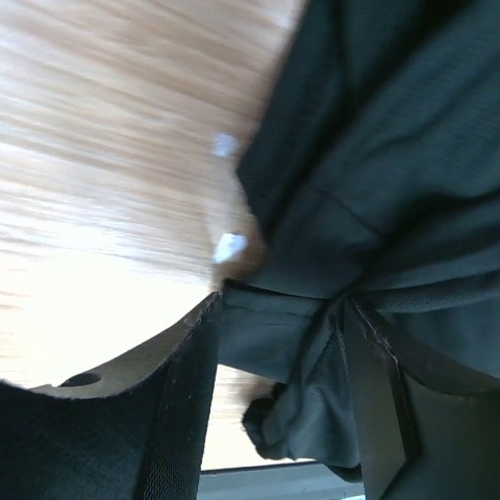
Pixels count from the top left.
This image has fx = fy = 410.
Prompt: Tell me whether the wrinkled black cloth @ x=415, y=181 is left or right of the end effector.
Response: Right

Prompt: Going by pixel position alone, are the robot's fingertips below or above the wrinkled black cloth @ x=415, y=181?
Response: Below

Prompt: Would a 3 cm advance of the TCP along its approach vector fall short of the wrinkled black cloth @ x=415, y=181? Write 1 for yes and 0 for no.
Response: 0

